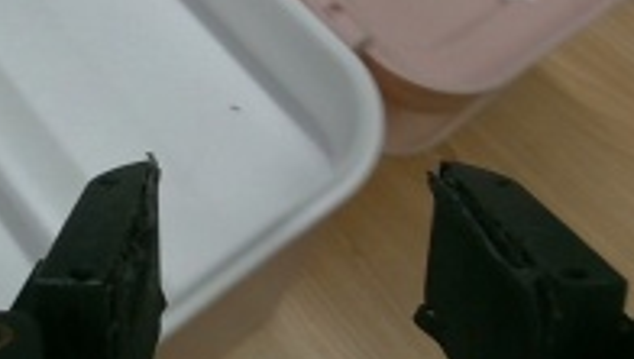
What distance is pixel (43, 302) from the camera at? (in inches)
Somewhere near 2.7 in.
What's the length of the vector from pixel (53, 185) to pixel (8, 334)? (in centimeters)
Around 17.8 cm, point to point.
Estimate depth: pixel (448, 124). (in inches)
Pixel (448, 124) sits about 7.9 in away.
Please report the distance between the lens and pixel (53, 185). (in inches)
Close to 9.1 in.
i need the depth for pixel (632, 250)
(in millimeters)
Looks like 307 mm.
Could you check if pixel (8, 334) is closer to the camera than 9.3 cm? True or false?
True.
